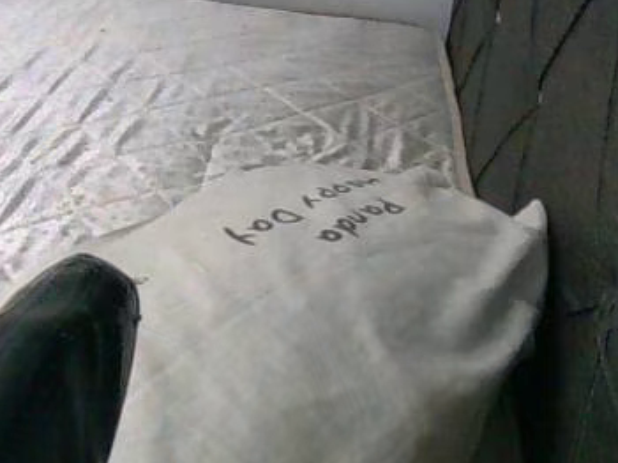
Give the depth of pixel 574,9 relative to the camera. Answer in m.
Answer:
roughly 0.575 m
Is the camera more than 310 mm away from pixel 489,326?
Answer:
yep
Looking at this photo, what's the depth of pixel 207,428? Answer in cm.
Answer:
roughly 33.7 cm
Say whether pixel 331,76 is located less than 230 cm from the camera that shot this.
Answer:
yep
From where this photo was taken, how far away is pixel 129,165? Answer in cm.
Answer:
roughly 84.4 cm
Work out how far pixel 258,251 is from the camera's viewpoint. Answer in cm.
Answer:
roughly 45.0 cm
